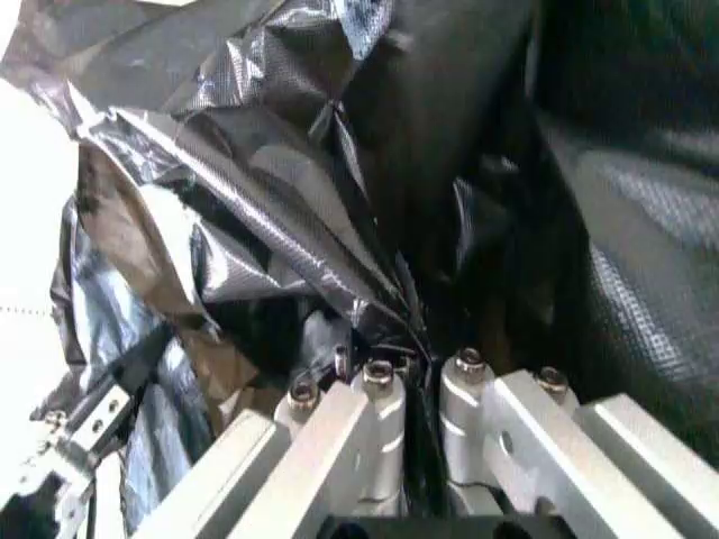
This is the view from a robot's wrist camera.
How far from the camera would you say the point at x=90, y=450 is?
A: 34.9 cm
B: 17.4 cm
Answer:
B
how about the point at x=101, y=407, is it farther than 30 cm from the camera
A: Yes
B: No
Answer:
B
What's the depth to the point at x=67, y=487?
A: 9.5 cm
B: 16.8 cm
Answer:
B
